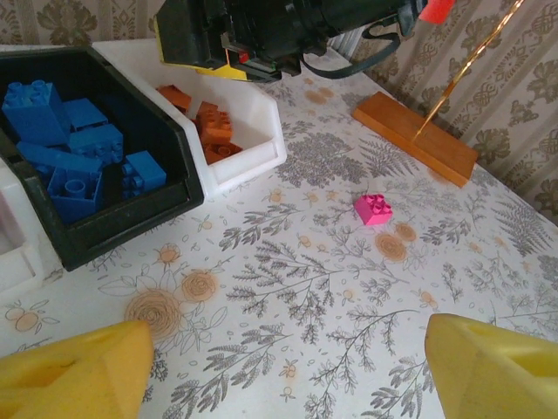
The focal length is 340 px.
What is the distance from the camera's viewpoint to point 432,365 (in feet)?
0.30

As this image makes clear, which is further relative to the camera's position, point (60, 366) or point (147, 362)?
point (147, 362)

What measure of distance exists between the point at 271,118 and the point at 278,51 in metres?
0.11

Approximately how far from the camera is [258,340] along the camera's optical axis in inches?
10.39

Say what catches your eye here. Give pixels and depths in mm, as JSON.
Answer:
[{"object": "flat orange-brown plate", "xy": [418, 135], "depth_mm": 569}]

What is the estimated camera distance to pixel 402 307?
0.33m

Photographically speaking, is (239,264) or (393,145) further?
(393,145)

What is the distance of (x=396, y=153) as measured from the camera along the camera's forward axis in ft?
1.76

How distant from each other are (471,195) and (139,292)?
0.49m

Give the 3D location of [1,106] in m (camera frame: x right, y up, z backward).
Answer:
(-0.233, 0.086, -0.279)

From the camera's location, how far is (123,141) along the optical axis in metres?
0.33

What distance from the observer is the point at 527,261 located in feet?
1.49

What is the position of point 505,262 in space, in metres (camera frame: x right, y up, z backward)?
(0.291, -0.068, -0.439)

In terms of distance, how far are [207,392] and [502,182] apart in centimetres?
65.2

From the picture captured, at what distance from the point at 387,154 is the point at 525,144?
0.912 feet

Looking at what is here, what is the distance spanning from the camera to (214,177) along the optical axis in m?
0.31

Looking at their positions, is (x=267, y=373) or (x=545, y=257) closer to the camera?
(x=267, y=373)

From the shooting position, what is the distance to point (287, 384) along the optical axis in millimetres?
249
